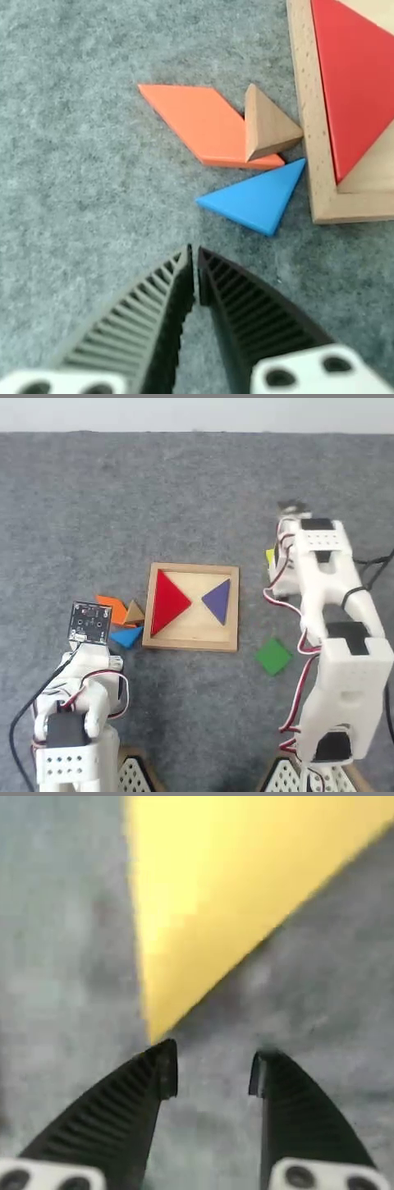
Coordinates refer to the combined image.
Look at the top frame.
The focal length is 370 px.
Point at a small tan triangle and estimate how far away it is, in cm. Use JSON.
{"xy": [266, 126], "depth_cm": 14.9}
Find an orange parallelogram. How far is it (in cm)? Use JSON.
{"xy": [201, 123], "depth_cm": 15.9}
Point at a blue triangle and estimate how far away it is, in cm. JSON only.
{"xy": [255, 197], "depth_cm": 14.7}
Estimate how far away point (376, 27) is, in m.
0.158
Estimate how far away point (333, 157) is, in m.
0.148
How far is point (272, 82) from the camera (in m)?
0.171
